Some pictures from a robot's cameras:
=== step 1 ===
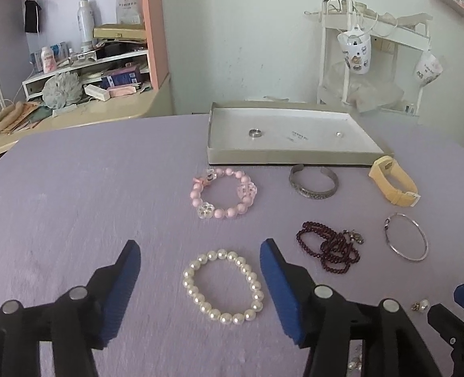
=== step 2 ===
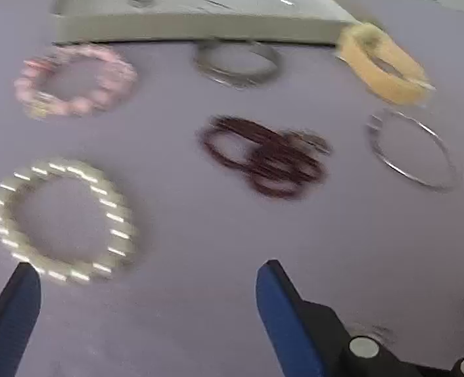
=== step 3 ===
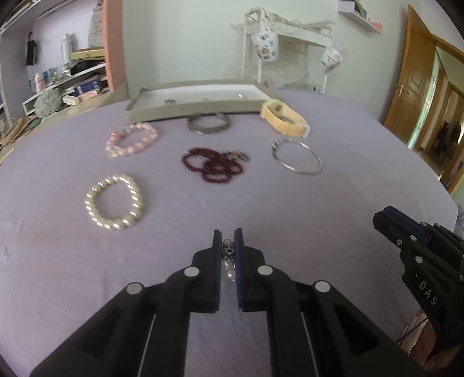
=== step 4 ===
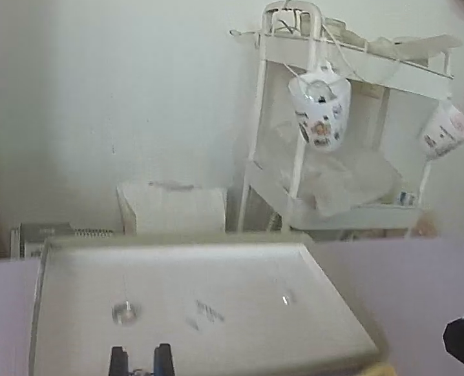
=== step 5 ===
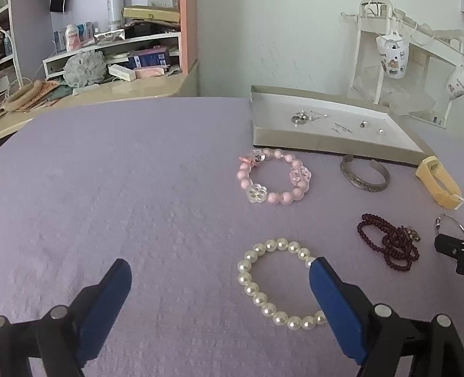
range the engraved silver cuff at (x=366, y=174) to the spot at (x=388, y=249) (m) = 0.115
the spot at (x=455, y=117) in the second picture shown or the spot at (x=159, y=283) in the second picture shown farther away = spot at (x=455, y=117) in the second picture shown
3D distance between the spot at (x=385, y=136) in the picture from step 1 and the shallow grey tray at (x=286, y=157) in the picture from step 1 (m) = 0.278
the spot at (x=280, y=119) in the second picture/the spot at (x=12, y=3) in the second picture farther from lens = spot at (x=12, y=3) in the second picture
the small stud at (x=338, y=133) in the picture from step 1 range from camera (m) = 0.421
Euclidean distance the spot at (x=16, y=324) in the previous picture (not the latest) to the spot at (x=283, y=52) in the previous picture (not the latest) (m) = 0.656
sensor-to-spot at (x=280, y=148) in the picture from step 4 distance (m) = 0.779
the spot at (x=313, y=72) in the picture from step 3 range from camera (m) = 0.915
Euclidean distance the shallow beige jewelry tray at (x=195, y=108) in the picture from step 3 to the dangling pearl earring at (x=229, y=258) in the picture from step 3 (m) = 0.259
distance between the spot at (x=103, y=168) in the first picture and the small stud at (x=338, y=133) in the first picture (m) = 0.408
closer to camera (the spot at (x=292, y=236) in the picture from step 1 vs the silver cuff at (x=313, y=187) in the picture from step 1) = spot at (x=292, y=236) in the picture from step 1
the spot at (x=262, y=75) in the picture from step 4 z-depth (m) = 0.836
